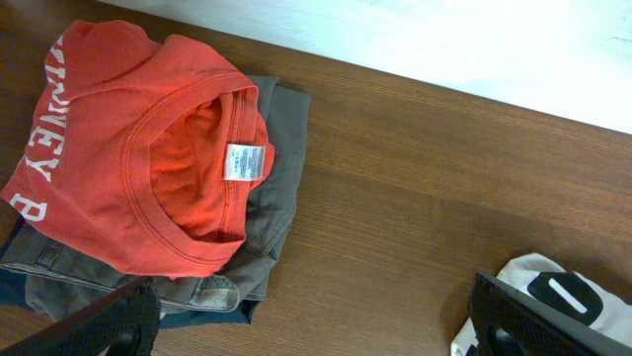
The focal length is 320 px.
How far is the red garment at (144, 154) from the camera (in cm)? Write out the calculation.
True size ≈ 22.2 cm
Opposite edges: (108, 263), (183, 37)
Size in pixels = sqrt((183 - 108)^2 + (263 - 37)^2) = 238 px
Depth = focal length * true size / size in pixels = 320 * 22.2 / 238 = 29.8 cm
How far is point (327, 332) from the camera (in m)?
0.370
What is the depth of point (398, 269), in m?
0.388
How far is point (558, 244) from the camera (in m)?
0.404
